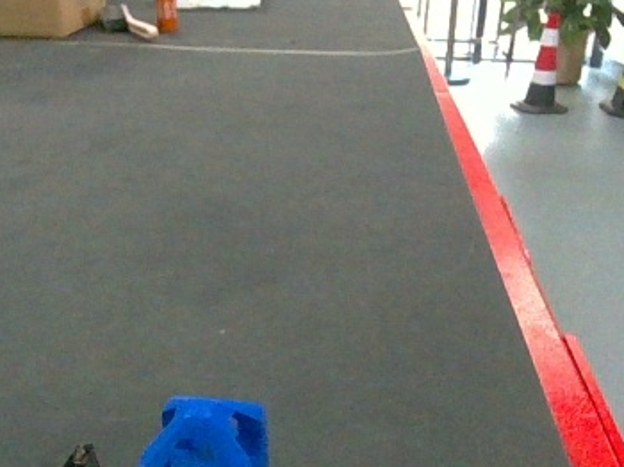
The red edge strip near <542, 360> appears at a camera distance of 492 millimeters.
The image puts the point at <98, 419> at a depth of 427 millimeters.
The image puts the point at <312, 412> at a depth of 431 millimeters.
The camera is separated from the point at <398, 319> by 537 millimeters.
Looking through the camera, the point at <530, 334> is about 525 millimeters away.
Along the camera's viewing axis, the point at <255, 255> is 641 millimeters out.
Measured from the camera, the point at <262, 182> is 811 millimeters away.
